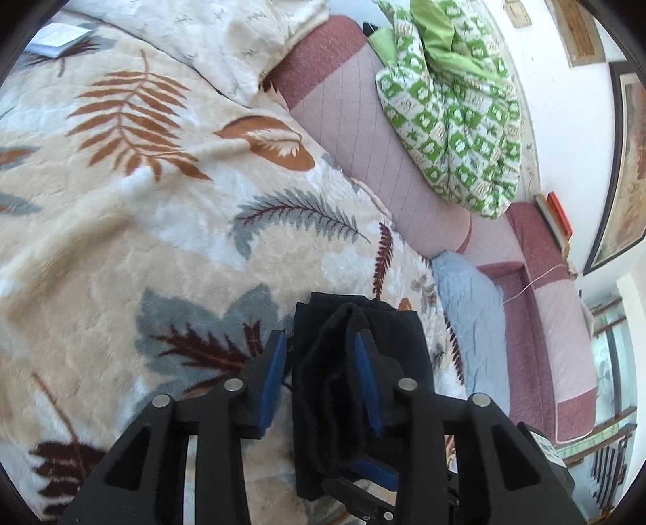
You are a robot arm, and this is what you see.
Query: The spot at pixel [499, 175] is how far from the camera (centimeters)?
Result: 39.2 cm
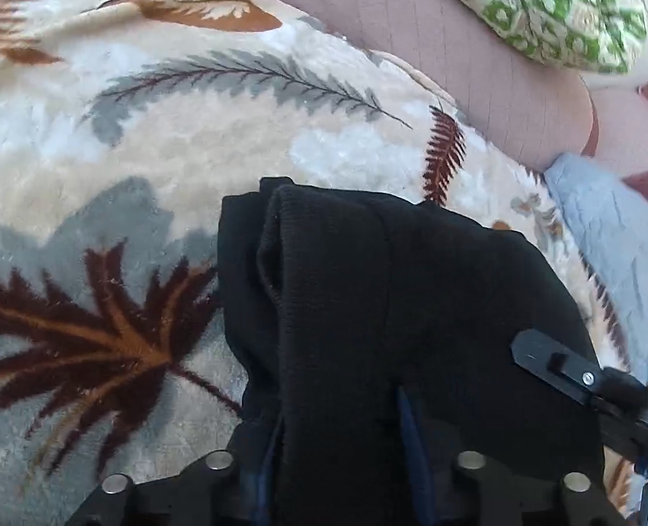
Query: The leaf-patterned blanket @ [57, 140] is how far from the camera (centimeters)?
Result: 11.9 cm
